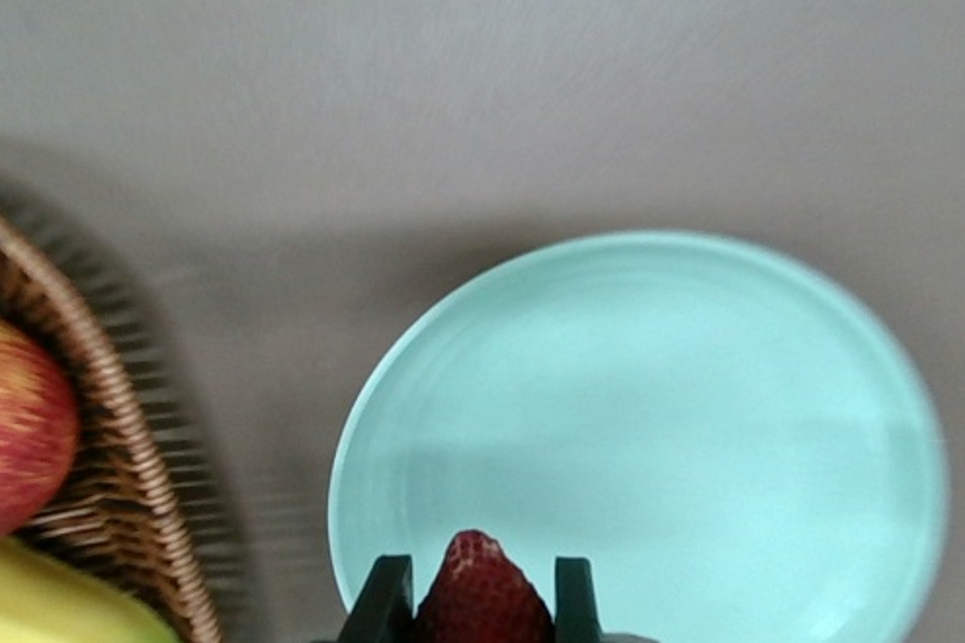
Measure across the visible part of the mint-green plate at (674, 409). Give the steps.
Physical size ≈ 18.9 cm
Opposite edges: (370, 381), (944, 518)
Size in pixels = √((944 − 370)² + (518 − 381)²) = 590 px
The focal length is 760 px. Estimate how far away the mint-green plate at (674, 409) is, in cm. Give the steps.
Distance = focal length × physical size / size in pixels = 760 × 18.9 / 590 = 24.3 cm
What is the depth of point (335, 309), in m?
0.25
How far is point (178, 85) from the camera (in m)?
0.23
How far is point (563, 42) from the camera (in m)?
0.23
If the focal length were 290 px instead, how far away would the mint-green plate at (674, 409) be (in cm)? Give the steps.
Distance = focal length × physical size / size in pixels = 290 × 18.9 / 590 = 9.3 cm
